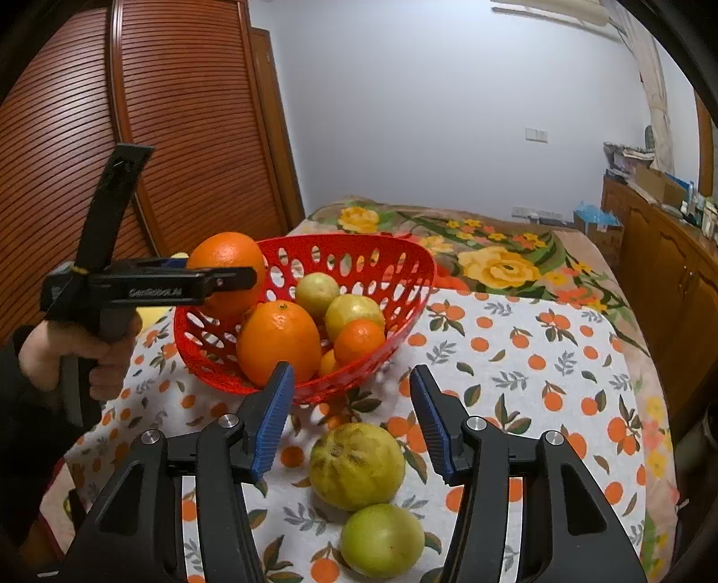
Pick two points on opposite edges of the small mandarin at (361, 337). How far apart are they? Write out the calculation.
Actual size: about 4.4 cm
Opposite edges: (333, 351), (383, 327)
Size in the image = sqrt((383 - 333)^2 + (351 - 327)^2) = 55 px
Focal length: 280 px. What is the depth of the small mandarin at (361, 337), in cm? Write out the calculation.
Distance from the camera = focal length * actual size / size in the image = 280 * 4.4 / 55 = 22.4 cm
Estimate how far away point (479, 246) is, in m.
1.00
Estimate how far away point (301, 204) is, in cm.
238.1
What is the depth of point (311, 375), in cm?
23.8
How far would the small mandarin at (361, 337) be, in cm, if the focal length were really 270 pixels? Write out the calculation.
Distance from the camera = focal length * actual size / size in the image = 270 * 4.4 / 55 = 21.6 cm
